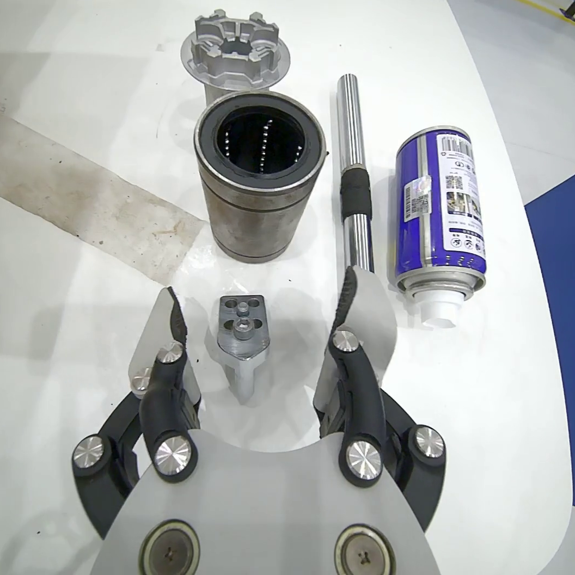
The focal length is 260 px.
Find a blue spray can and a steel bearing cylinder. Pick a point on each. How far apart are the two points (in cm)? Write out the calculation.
Blue spray can: pixel (441, 213), depth ≈ 12.8 cm
Steel bearing cylinder: pixel (259, 177), depth ≈ 9.8 cm
Offset across the image ≈ 9.0 cm
Depth offset = 12.8 − 9.8 = 3.0 cm
Total distance = √(offset across the image² + depth offset²) = √(9.0² + 3.0²) = 9.5 cm
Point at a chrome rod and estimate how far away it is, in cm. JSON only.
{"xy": [355, 170], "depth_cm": 16.2}
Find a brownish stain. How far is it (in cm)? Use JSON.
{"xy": [87, 200], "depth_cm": 15.9}
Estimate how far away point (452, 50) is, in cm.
24.0
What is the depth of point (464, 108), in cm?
21.5
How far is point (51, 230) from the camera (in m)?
0.152
